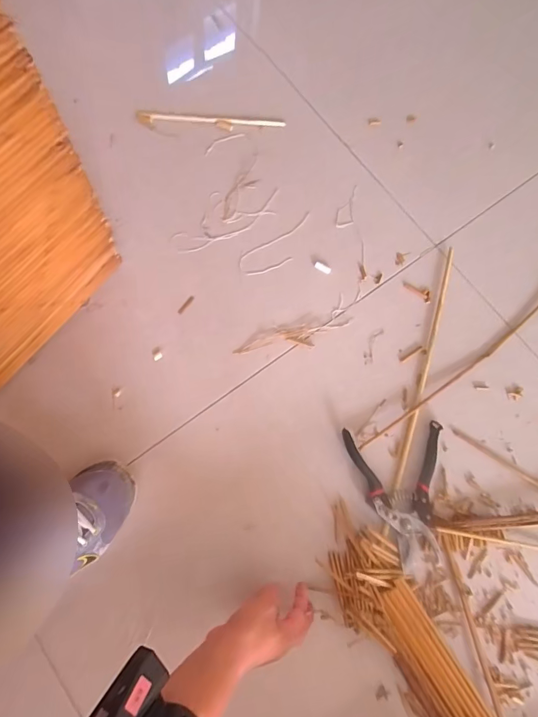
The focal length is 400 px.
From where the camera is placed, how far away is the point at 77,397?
0.563 m

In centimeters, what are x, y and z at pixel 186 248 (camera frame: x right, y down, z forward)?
(-13.5, -17.6, 64.6)

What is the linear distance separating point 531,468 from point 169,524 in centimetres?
51.8

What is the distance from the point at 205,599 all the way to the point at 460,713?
1.119 ft

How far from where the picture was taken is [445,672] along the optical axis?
0.503 m

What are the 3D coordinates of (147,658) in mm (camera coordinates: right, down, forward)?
(-104, 255, 325)

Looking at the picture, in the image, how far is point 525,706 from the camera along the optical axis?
50.5 cm

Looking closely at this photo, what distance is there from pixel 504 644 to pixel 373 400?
1.151 feet

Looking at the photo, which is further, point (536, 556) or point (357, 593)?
point (536, 556)

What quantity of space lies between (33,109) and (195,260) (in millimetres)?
308

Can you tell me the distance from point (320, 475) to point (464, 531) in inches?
7.89

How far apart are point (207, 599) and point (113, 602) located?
11.9 cm

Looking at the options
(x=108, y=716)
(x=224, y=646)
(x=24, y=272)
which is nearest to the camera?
(x=108, y=716)

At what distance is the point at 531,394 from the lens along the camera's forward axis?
0.623 metres

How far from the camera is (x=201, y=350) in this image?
1.978 feet

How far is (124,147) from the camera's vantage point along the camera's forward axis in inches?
27.37

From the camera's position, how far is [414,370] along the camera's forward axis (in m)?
0.619

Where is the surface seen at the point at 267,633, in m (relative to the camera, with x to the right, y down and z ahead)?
(-0.003, 0.289, 0.410)

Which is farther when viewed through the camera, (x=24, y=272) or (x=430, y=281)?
(x=430, y=281)

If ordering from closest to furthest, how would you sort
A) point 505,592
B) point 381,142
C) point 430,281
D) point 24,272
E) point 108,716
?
point 108,716
point 24,272
point 505,592
point 430,281
point 381,142

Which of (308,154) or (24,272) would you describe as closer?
(24,272)

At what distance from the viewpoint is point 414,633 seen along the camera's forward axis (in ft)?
1.661

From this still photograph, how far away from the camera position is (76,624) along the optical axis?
46.7cm
